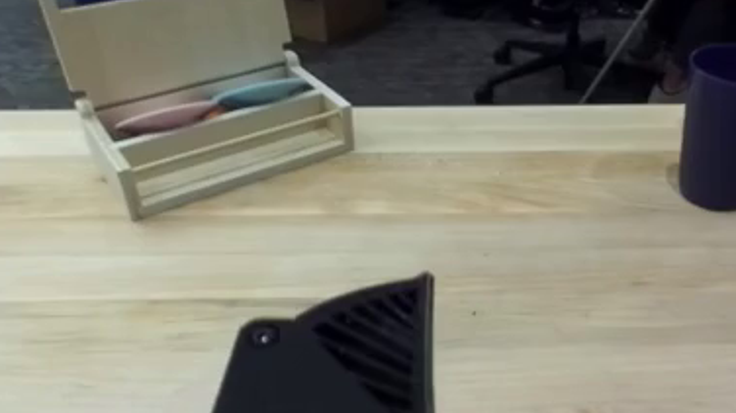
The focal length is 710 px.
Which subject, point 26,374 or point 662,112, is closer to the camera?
point 26,374

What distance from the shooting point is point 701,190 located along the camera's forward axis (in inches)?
19.67

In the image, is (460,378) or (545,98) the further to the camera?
(545,98)

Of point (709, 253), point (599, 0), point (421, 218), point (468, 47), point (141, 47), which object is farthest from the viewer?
point (468, 47)

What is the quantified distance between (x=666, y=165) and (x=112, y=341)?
1.400ft

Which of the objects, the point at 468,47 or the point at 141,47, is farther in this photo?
the point at 468,47

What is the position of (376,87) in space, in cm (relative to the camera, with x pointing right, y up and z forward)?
(3.9, 46.2, 278.7)

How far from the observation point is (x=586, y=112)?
0.64 m

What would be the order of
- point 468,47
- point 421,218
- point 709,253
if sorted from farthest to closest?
point 468,47
point 421,218
point 709,253

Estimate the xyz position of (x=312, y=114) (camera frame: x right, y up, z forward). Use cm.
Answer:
(-4.6, 7.7, 61.0)

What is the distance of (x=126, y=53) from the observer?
0.60 metres

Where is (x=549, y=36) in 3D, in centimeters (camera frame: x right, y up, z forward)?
(78.0, 73.2, 302.5)

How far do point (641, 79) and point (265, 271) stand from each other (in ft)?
8.50

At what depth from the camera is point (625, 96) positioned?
8.549 feet

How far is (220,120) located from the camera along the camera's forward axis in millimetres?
577

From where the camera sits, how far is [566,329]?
413mm

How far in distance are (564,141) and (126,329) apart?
1.226 ft

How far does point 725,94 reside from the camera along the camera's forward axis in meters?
0.45

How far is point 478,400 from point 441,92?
7.942 feet

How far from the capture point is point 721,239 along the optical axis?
47.5 centimetres

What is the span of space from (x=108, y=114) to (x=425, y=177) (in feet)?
0.87

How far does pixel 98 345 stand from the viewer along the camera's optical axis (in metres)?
0.43

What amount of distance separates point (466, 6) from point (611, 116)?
9.666ft
